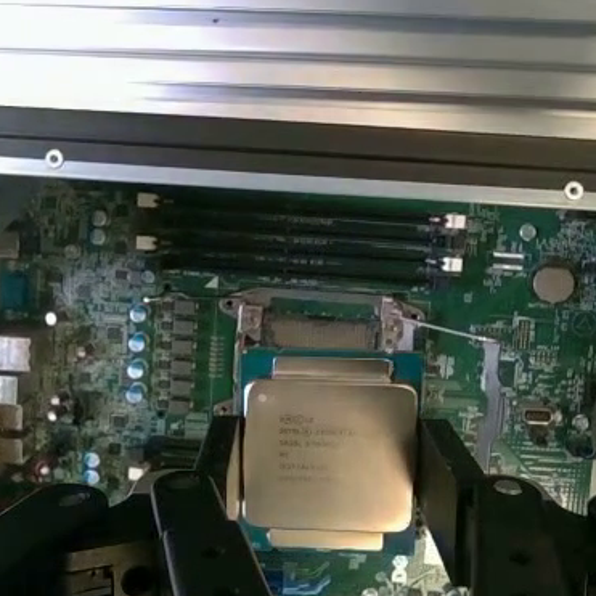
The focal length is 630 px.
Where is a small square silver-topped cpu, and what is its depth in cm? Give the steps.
Pixel: (330, 447)
Endpoints: (326, 529), (331, 383)
Apparent span = √((331 − 326)² + (529 − 383)²) = 146 px
Actual span ≈ 3.3 cm
Depth = focal length × actual span ÷ apparent span = 630 × 3.3 ÷ 146 = 14.2 cm
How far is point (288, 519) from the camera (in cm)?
14.3
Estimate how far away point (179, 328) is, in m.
0.322
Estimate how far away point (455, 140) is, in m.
0.165
